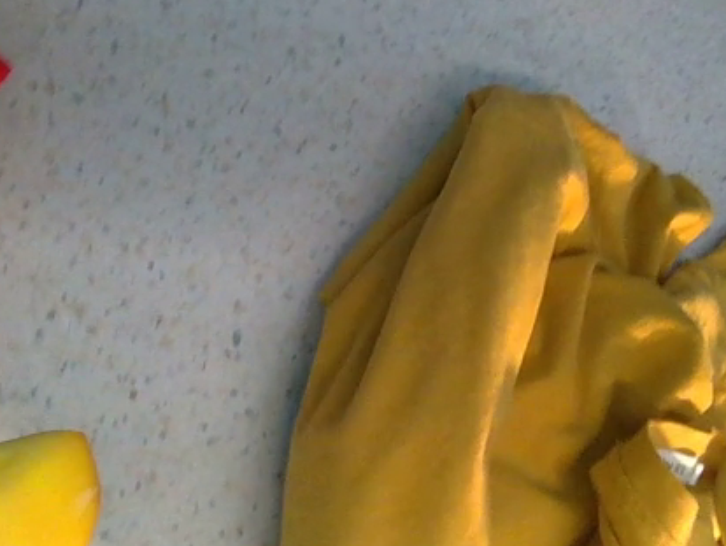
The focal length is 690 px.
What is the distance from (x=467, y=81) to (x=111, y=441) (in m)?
0.226

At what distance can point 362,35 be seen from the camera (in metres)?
0.309

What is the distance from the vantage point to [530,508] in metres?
0.277

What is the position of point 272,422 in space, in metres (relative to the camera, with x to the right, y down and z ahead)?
(-0.034, 0.056, 0.264)

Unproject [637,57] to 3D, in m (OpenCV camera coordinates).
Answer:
(0.168, -0.132, 0.401)

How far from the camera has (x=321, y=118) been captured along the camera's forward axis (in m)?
0.293

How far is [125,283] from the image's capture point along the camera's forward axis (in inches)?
9.70

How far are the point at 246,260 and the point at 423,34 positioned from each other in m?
0.146

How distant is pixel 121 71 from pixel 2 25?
0.137 ft

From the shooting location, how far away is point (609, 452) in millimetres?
288

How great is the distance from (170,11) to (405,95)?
0.360ft

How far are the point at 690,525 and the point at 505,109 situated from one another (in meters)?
0.176

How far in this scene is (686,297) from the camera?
0.352m

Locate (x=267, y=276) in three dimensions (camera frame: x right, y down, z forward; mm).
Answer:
(-37, 1, 271)

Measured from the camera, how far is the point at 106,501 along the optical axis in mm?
234

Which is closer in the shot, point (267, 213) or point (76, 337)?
point (76, 337)

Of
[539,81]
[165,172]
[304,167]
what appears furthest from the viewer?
[539,81]

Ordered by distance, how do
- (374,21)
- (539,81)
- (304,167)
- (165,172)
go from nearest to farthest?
(165,172) < (304,167) < (374,21) < (539,81)

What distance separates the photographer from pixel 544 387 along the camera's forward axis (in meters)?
0.282

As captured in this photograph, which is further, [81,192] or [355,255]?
[355,255]

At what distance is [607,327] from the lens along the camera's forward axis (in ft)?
0.968

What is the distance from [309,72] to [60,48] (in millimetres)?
99

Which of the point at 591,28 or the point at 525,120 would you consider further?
the point at 591,28
